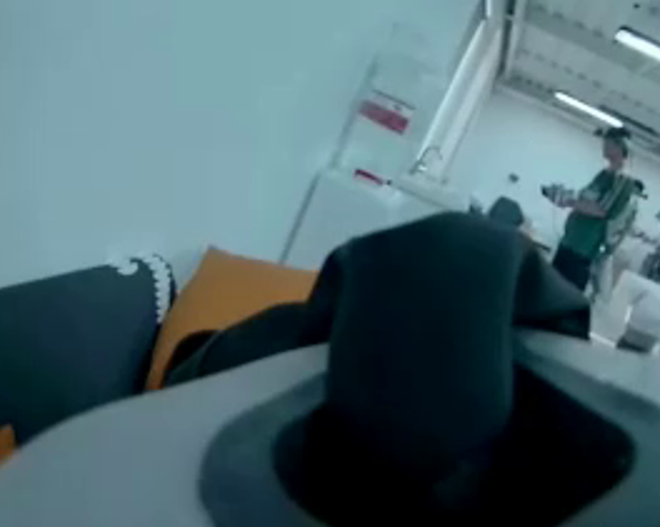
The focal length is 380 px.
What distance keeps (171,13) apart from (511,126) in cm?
526.1

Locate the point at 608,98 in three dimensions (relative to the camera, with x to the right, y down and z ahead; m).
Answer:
(3.940, -2.178, 4.035)

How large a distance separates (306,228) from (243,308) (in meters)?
0.65

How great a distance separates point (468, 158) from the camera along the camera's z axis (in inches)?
199.48

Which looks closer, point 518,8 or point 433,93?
point 433,93

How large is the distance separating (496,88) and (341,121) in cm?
447.0

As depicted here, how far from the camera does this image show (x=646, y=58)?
9.777 feet

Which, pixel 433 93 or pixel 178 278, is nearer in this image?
pixel 178 278

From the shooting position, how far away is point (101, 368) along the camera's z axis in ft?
2.40

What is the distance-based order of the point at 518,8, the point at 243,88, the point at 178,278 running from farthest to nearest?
the point at 518,8
the point at 178,278
the point at 243,88

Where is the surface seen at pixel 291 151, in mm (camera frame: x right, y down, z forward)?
(-131, -348, 1175)

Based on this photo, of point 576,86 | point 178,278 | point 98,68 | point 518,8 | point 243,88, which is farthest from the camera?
point 576,86

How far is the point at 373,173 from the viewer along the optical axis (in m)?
1.43

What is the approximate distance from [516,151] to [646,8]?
8.928 ft

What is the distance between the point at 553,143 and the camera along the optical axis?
4.54m

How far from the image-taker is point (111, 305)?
0.75 m

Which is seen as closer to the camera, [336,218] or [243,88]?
[243,88]

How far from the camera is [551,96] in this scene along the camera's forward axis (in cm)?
437.9

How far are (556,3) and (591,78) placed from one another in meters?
1.59

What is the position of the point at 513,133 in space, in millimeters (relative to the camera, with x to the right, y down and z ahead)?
(2604, -1781, 4712)

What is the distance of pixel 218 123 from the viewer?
0.82m

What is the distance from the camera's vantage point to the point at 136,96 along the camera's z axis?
59.6cm

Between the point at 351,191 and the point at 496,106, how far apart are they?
14.612ft
